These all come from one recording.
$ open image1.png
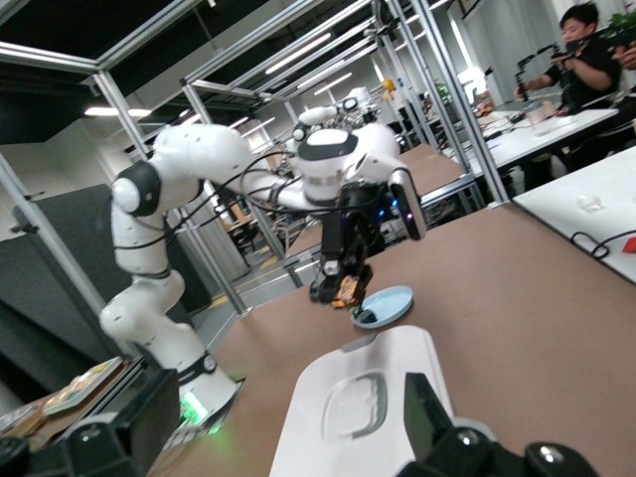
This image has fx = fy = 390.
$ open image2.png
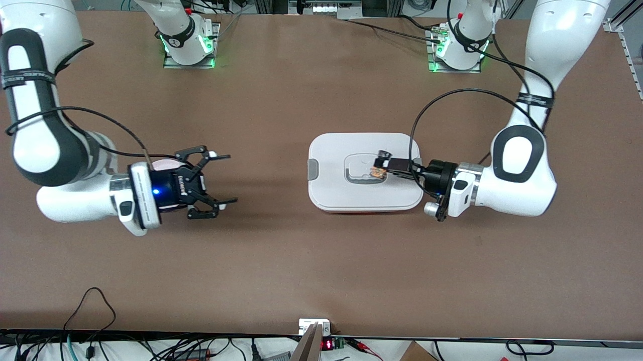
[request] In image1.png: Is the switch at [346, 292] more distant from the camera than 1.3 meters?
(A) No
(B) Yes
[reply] A
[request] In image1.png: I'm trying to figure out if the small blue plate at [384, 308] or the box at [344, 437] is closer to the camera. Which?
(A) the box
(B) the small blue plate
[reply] A
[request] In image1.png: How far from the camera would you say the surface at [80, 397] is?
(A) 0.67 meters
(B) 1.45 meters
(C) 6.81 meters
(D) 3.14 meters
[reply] B
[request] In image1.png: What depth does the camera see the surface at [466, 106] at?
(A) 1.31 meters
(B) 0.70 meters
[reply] A
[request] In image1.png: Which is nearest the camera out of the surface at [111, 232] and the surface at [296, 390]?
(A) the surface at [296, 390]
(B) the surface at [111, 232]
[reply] A
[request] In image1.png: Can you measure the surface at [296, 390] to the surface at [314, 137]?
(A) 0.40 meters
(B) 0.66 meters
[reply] A
